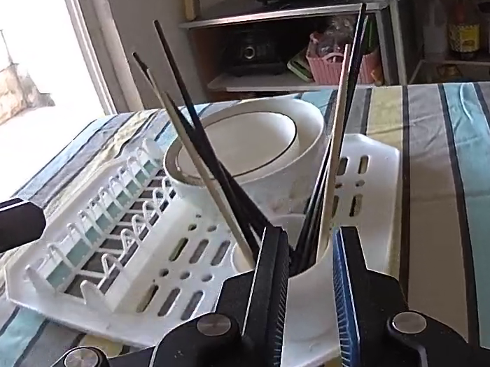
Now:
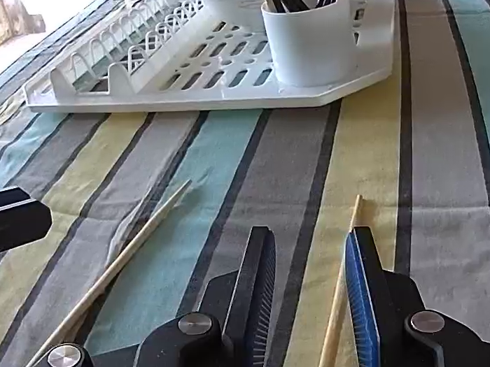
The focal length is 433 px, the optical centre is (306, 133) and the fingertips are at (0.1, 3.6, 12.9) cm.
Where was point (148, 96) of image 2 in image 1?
[124, 320]
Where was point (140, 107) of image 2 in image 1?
[115, 339]
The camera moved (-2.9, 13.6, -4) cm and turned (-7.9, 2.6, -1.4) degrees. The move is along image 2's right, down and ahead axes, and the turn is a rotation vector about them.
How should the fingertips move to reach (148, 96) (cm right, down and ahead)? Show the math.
In image 1: (124, 320)
Lens distortion: too large to triangulate
Depth ≈ 35.2 cm
Right of the camera ≈ -13.5 cm
Down from the camera ≈ -3.1 cm
From the fingertips = (right, down, depth) − fingertips = (-13.5, -3.1, 35.2) − (0.1, 3.6, 12.9) = (-13.6, -6.7, 22.3) cm
Between the fingers? no
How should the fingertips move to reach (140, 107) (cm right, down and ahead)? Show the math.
In image 1: (115, 339)
Lens distortion: too large to triangulate
Depth ≈ 33.4 cm
Right of the camera ≈ -13.5 cm
Down from the camera ≈ -2.1 cm
From the fingertips = (right, down, depth) − fingertips = (-13.5, -2.1, 33.4) − (0.1, 3.6, 12.9) = (-13.6, -5.7, 20.5) cm
Between the fingers? no
